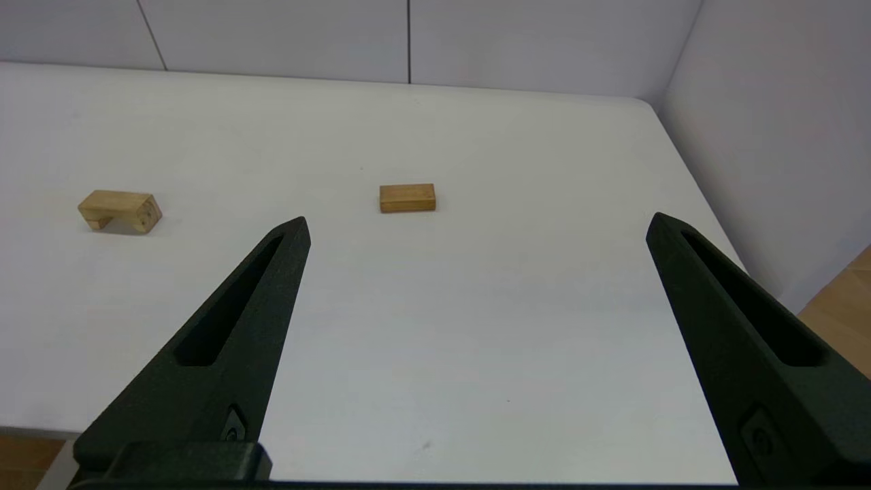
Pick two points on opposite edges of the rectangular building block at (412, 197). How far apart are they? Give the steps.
Actual span ≈ 5.8 cm
Opposite edges: (379, 199), (436, 197)
Span in pixels = √((436 − 379)² + (199 − 197)²) = 57 px
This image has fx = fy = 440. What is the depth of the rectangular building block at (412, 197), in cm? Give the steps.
Depth = focal length × actual span ÷ span in pixels = 440 × 5.8 ÷ 57 = 44.8 cm
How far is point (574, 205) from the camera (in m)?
0.47
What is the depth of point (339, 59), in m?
0.65
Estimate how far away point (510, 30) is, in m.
0.60
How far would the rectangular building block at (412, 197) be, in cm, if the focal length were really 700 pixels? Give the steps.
Depth = focal length × actual span ÷ span in pixels = 700 × 5.8 ÷ 57 = 71.2 cm
